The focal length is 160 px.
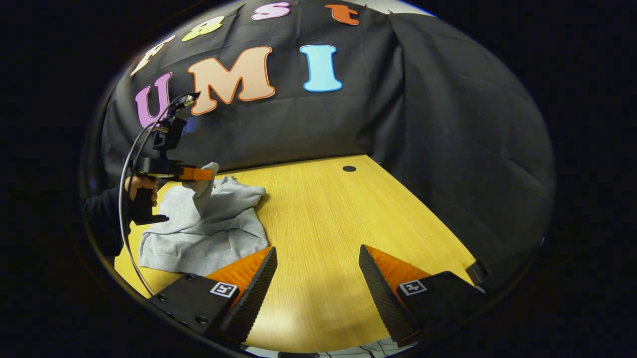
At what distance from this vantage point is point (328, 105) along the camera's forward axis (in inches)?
24.17

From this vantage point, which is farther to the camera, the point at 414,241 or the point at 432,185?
the point at 432,185

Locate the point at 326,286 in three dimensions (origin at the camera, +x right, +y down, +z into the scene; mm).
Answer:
(13, 201, 220)

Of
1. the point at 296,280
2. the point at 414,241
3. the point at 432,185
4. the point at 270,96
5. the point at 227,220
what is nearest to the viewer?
the point at 296,280

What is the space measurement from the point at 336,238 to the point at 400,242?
5.64 inches

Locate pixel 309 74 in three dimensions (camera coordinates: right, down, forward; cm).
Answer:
(-4.1, -52.0, 52.9)

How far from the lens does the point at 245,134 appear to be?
23.74 inches

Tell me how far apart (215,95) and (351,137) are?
65.7 centimetres

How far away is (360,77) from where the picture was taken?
56.5 centimetres

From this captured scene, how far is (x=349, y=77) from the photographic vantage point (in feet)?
1.842

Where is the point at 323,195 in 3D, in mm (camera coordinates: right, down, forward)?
(14, 43, 471)

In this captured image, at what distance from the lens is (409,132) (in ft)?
2.343

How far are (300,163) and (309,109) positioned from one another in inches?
10.64

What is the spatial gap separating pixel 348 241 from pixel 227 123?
666 millimetres

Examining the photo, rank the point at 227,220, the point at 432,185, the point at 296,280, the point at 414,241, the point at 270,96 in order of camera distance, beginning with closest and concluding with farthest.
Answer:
1. the point at 296,280
2. the point at 414,241
3. the point at 227,220
4. the point at 270,96
5. the point at 432,185

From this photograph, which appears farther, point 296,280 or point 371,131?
point 371,131

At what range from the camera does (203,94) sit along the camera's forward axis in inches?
17.40

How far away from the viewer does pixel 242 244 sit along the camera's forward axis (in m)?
0.295

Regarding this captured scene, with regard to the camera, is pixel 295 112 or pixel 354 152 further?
pixel 354 152

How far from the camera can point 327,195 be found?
0.473 meters

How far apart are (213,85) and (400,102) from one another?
89.4 cm

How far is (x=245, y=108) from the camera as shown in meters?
0.547

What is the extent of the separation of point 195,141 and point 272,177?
433mm
